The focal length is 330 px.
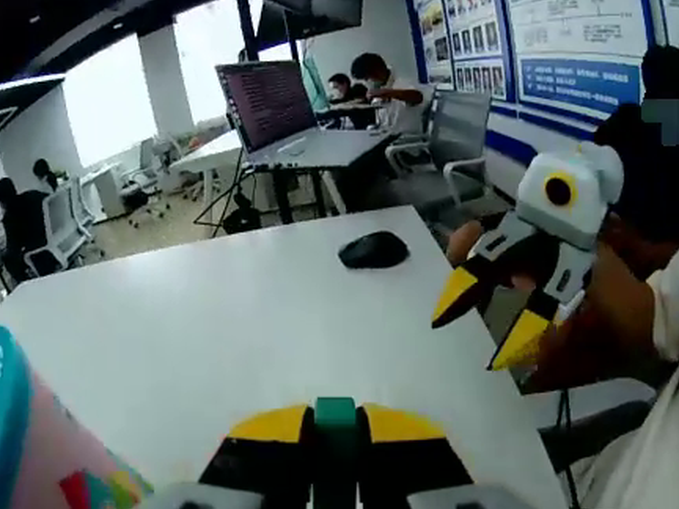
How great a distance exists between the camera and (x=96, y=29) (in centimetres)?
264.8

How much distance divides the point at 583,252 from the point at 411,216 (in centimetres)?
41.5

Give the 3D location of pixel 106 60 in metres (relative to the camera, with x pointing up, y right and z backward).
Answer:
(2.968, -3.474, -3.384)

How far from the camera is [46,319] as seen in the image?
1.547ft

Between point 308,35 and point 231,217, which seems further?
point 231,217

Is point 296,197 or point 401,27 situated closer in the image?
point 296,197

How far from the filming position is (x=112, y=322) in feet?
1.454

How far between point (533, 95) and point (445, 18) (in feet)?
5.111

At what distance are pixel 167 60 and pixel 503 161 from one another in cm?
440.4

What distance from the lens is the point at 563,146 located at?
149.3 centimetres

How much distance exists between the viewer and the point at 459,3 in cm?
210.4

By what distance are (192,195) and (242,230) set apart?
2.167m

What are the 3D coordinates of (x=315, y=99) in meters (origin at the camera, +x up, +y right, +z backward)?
(0.652, -0.098, -1.281)

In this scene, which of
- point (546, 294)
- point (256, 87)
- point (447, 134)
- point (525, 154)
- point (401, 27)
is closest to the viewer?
point (546, 294)

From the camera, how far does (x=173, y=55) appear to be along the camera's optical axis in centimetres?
357.7

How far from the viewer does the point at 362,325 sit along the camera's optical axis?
37.7cm

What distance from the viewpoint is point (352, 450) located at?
9.7 centimetres

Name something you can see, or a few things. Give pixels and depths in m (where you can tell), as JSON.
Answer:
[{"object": "white table", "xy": [211, 321], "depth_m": 0.420}, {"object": "wall noticeboard", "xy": [557, 7]}, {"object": "monitor", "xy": [266, 104], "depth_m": 0.753}, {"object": "black computer mouse", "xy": [373, 250], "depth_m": 0.472}]
